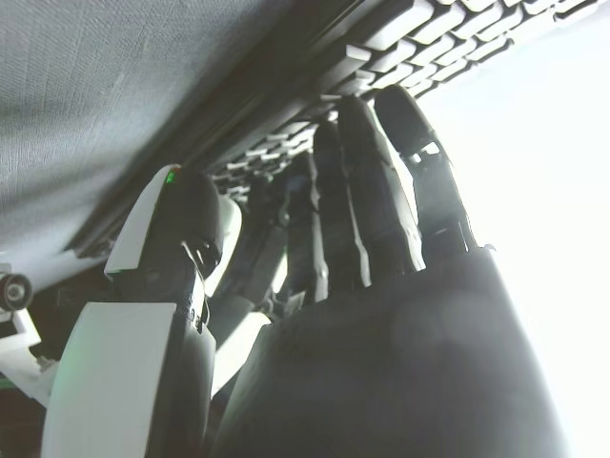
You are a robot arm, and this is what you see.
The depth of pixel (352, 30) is 9 cm.
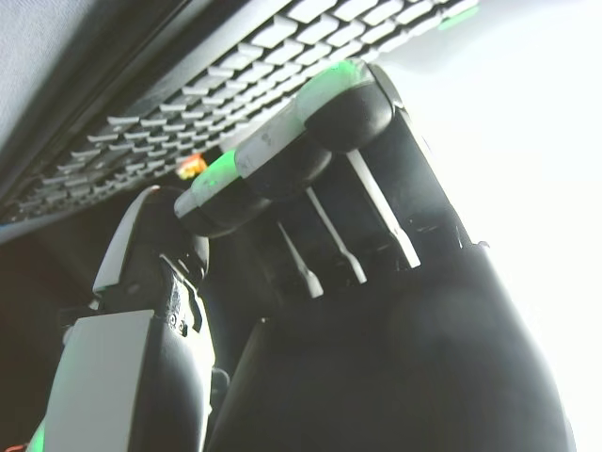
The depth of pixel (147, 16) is 9 cm.
